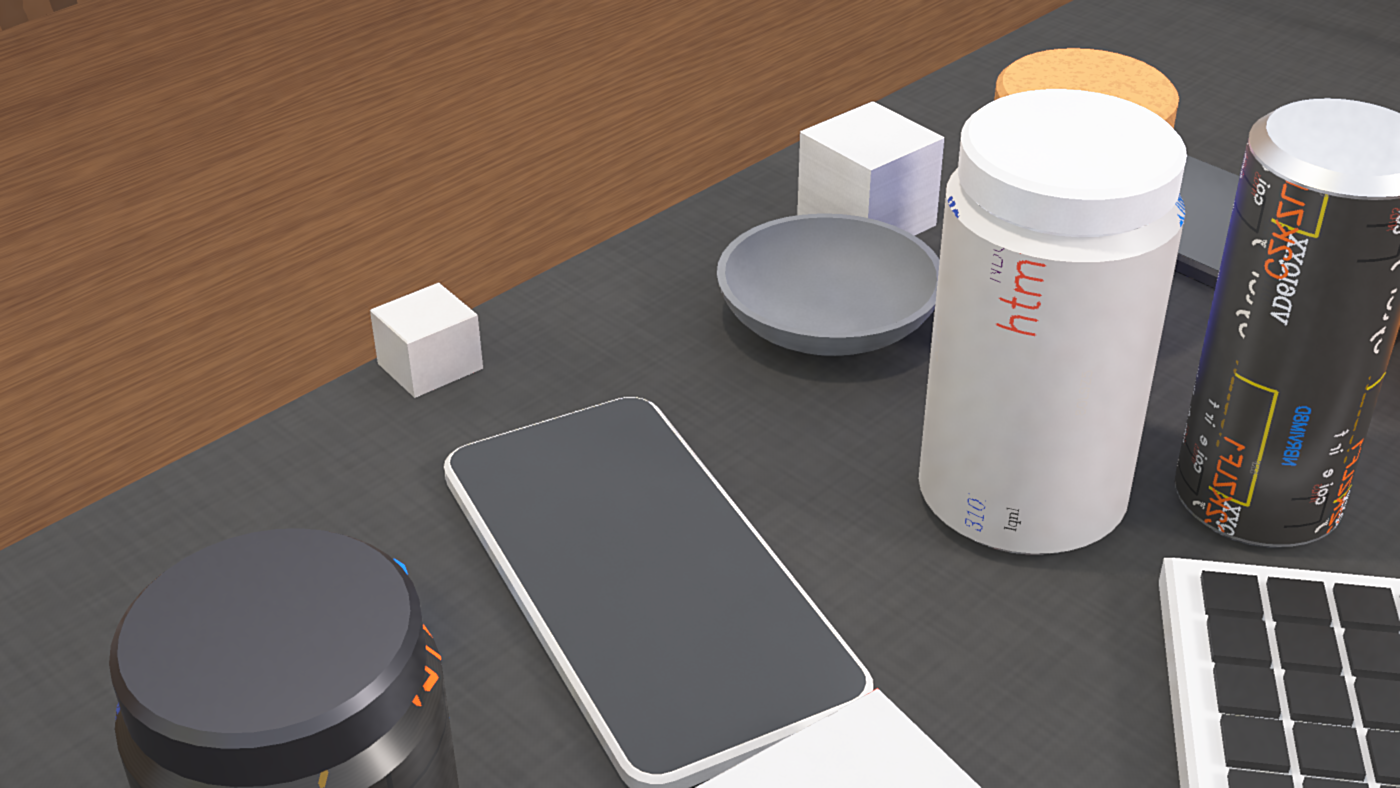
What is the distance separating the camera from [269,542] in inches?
13.92

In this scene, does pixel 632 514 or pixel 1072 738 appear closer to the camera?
pixel 1072 738

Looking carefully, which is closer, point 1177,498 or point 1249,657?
point 1249,657

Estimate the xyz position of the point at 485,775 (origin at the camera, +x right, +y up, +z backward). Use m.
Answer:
(-0.059, -0.104, -0.455)

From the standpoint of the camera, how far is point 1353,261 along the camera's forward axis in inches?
18.00

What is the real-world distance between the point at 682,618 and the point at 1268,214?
0.664ft

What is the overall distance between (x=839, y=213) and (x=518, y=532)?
0.21 meters

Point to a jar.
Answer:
(1049, 317)

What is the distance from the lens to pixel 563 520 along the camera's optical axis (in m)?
0.53

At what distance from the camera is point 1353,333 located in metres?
0.47

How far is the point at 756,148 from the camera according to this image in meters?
2.44

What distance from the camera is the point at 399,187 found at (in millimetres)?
2355

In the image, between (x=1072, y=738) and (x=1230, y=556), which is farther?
(x=1230, y=556)

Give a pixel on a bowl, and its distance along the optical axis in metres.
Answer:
(829, 282), 0.642 metres

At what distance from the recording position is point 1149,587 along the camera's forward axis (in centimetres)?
51.2

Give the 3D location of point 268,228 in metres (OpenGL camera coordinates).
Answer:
(-0.588, 0.225, -2.268)

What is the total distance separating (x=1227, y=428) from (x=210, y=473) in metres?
0.33

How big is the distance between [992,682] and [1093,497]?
0.222 feet

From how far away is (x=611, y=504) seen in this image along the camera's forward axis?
532 millimetres
